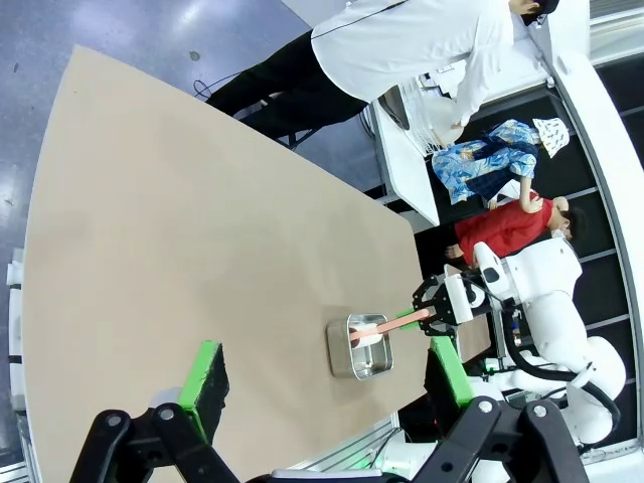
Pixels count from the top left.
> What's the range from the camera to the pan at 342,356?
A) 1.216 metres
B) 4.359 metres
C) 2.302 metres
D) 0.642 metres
D) 0.642 metres
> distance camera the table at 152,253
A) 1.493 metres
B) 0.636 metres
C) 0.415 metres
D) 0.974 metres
C) 0.415 metres
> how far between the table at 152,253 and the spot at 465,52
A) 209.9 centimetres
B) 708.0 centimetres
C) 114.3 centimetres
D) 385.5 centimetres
C) 114.3 centimetres
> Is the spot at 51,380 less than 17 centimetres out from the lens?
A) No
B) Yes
A) No
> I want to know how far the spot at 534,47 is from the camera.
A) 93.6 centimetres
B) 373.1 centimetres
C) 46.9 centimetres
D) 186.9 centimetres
B) 373.1 centimetres
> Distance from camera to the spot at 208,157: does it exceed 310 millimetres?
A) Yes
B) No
A) Yes
